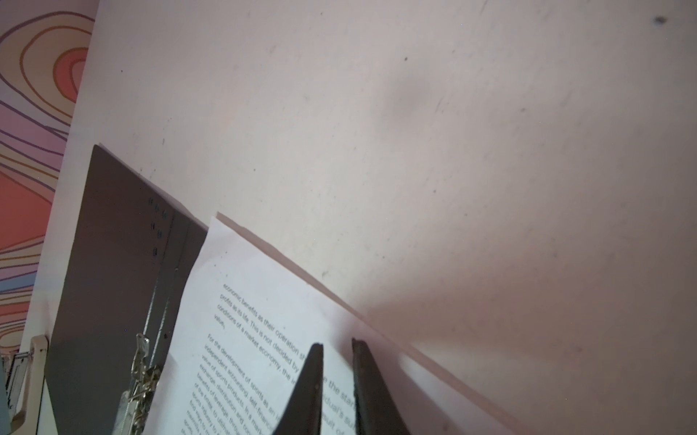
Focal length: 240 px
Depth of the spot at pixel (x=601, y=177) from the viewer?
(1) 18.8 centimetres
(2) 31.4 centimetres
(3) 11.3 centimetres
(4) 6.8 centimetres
4
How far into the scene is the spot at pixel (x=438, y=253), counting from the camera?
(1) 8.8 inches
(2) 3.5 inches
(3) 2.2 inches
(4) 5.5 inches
2
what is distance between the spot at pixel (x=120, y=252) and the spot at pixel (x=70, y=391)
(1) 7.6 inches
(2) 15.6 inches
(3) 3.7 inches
1
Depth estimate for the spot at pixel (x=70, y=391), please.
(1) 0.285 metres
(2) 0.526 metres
1
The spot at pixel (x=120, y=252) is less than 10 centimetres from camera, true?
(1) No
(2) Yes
1
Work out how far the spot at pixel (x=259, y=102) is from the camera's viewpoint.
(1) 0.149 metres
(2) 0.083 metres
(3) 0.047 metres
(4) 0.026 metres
1
